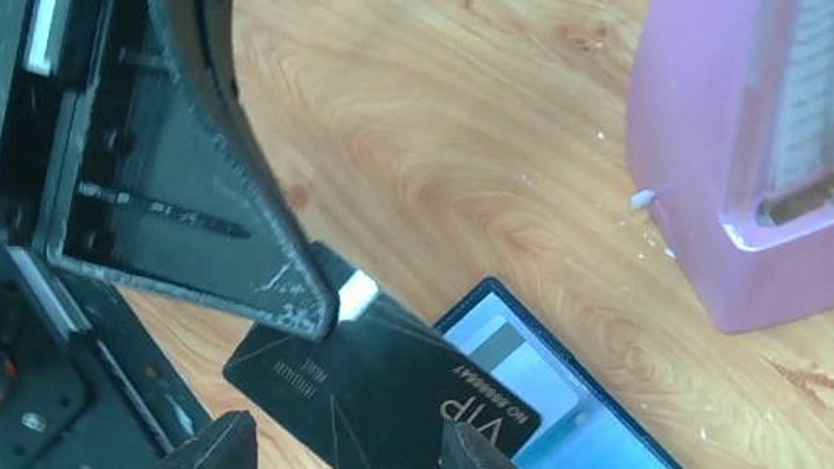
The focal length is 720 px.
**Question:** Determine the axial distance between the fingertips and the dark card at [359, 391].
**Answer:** Roughly 4.4 centimeters

